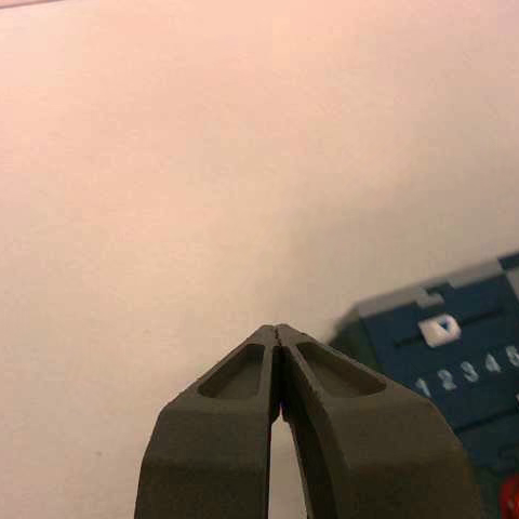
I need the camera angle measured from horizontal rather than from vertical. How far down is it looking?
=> 71 deg.
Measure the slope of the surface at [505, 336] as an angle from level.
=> 2 deg.
